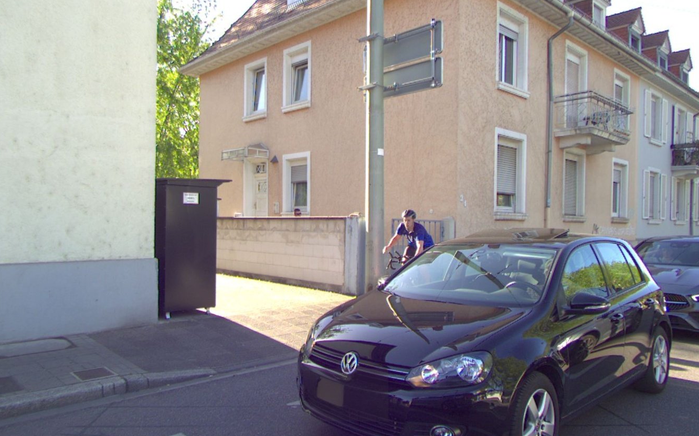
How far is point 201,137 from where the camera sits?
66.8ft

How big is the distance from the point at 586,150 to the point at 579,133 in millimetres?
1900

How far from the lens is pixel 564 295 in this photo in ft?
15.2

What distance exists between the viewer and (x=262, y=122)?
17621 millimetres

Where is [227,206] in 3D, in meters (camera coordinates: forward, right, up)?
(19.06, -4.57, 0.41)

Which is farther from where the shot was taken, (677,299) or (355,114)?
(355,114)

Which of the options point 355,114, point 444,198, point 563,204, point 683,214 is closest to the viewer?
point 444,198

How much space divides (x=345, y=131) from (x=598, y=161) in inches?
362

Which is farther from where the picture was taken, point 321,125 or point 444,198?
point 321,125

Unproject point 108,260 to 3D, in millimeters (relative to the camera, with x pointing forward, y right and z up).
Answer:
(6415, -3112, -533)

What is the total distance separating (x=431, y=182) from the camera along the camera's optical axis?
42.8 ft

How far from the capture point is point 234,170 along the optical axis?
739 inches

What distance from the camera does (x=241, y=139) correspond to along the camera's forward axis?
18.4 m

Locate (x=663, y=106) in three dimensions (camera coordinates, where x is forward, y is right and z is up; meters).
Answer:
(24.22, 13.28, 4.61)

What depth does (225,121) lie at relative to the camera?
1917 centimetres

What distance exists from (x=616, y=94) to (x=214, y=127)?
14.6 meters

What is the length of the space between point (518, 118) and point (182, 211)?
10.3 metres

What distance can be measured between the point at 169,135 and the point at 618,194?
69.1 ft

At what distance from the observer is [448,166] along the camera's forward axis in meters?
12.7

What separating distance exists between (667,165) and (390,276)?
78.2 feet

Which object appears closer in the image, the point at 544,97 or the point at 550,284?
the point at 550,284

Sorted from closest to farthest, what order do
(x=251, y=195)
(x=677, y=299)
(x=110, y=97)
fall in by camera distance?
(x=110, y=97) → (x=677, y=299) → (x=251, y=195)

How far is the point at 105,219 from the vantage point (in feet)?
21.1
